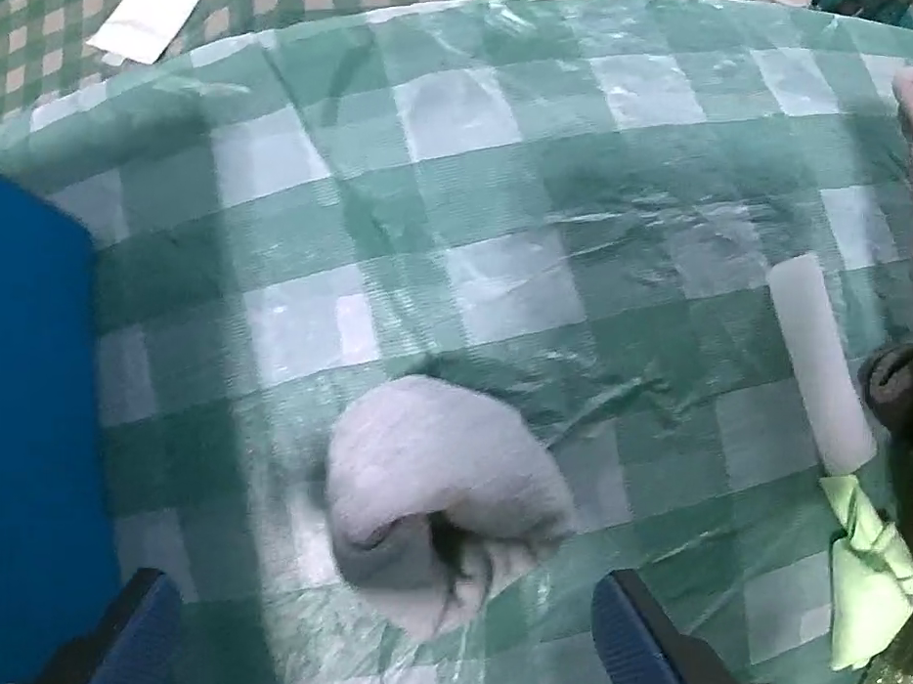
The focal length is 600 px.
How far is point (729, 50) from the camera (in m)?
0.164
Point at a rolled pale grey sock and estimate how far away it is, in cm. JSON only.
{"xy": [447, 501], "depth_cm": 12.3}
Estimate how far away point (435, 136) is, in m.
0.172
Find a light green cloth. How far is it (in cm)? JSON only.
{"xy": [872, 575], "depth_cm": 13.2}
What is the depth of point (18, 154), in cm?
18.2
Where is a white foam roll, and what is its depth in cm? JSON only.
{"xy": [823, 364], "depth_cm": 14.8}
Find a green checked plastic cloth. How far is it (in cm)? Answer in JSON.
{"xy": [486, 242], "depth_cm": 16.9}
